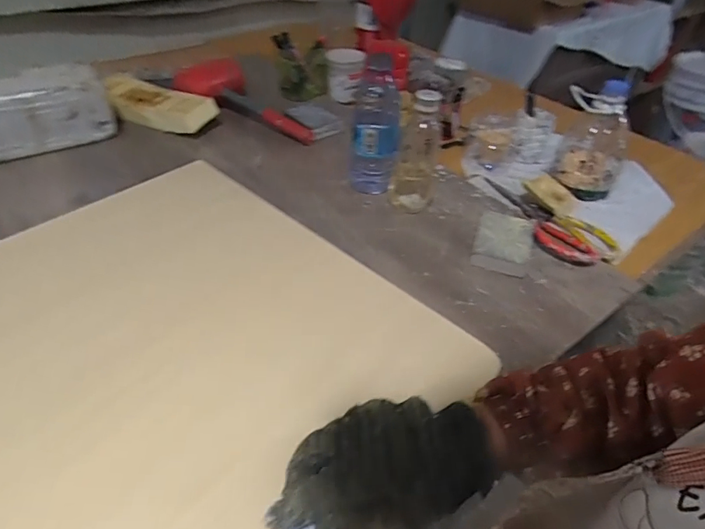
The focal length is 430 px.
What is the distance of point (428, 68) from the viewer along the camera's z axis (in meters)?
0.877

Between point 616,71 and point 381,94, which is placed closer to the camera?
point 381,94

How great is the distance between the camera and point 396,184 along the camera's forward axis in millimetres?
604

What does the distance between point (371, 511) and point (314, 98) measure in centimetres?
84.1

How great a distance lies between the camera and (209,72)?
2.702ft

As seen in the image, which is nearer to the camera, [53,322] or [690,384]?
[690,384]

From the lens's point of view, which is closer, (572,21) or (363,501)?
(363,501)

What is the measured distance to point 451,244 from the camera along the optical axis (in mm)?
576

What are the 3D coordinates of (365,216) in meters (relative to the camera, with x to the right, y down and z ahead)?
(0.019, -0.068, 0.617)

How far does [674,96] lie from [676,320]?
840 mm

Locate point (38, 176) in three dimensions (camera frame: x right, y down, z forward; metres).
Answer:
(-0.476, -0.134, 0.651)

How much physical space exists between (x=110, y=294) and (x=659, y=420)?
52.3cm

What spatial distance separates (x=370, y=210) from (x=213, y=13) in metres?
0.822

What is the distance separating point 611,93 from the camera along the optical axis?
0.614 meters

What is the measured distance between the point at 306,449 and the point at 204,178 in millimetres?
453

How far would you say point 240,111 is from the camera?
2.763ft

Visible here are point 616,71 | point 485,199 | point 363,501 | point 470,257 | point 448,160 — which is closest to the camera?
point 363,501

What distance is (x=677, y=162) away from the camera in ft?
2.493

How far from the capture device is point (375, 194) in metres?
0.664

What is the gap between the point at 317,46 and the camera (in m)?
0.840

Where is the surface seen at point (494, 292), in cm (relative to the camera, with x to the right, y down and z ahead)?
(17.1, 3.3, 51.8)

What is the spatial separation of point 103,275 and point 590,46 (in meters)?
1.647

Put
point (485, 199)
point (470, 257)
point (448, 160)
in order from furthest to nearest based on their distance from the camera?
point (448, 160)
point (485, 199)
point (470, 257)
